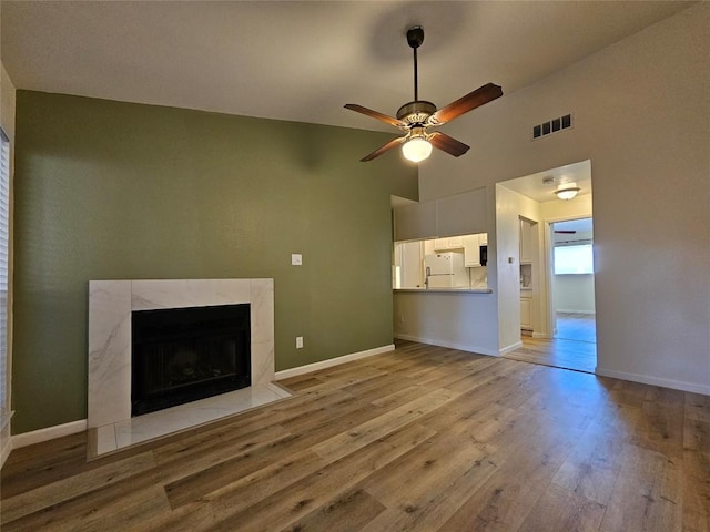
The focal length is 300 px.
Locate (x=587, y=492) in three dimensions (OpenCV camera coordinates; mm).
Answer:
(1194, 1166, 1538)

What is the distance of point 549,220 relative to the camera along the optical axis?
17.3ft

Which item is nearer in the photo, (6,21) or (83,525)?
(83,525)

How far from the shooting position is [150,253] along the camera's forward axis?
2.67 metres

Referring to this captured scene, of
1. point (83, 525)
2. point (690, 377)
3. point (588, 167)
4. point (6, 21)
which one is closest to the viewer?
point (83, 525)

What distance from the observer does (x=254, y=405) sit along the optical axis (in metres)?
2.70

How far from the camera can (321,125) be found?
3.85 meters

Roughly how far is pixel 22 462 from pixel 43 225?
1.63 meters

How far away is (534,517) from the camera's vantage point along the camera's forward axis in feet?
4.57

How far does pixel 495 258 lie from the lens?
4145 millimetres

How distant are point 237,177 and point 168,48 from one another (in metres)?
1.20

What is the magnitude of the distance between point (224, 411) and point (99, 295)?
139 cm

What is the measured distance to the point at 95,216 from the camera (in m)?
2.46

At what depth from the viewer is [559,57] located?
3242mm

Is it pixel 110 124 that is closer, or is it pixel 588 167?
pixel 110 124

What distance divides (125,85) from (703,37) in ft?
16.6

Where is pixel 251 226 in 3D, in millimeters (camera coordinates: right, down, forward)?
(-1131, -429, 3264)

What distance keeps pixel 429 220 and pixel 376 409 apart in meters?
3.29

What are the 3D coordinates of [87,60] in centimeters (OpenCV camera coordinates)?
(-192, -147, 214)

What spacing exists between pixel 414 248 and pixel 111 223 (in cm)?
520

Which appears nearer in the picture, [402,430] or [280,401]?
[402,430]

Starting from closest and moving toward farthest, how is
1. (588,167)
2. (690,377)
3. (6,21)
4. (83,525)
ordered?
1. (83,525)
2. (6,21)
3. (690,377)
4. (588,167)

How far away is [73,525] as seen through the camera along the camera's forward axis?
1410 mm
